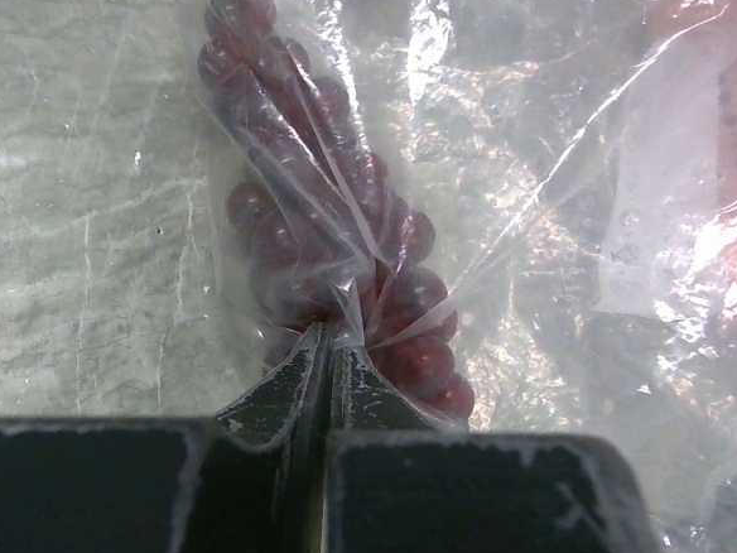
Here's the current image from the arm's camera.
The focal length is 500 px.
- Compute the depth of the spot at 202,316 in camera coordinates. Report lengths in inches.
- ~6.6 inches
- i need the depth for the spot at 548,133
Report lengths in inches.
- ~11.3 inches
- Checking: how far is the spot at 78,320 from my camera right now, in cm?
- ~14.9 centimetres
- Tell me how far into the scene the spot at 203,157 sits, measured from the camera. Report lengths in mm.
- ~179 millimetres
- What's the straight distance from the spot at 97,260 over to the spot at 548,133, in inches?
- ~9.6 inches
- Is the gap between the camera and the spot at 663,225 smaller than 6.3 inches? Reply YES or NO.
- NO
